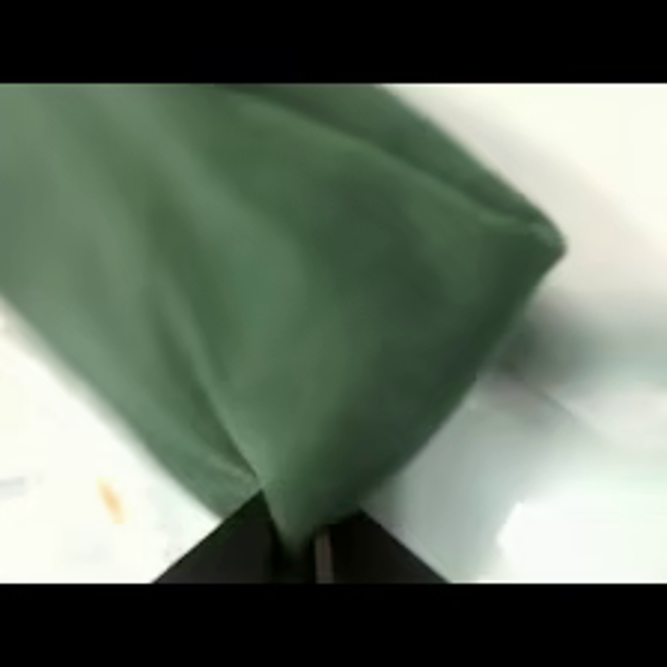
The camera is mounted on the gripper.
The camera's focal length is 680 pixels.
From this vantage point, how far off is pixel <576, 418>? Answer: 6.5 inches
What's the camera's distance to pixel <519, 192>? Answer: 6.2 inches
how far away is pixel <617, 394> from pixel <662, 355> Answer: 0.6 inches
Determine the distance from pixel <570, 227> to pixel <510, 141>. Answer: 0.9 inches
